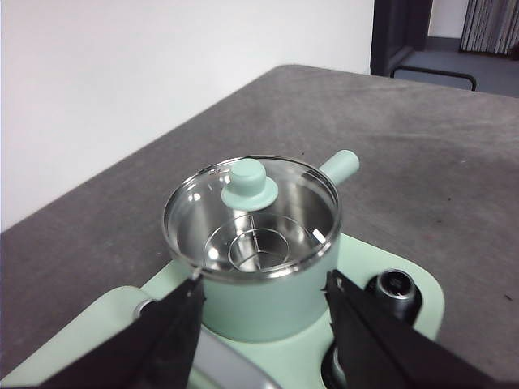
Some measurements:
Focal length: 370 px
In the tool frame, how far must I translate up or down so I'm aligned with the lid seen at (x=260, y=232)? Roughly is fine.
Down by 0.10 metres.
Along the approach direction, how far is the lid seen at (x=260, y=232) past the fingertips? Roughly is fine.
0.22 metres.
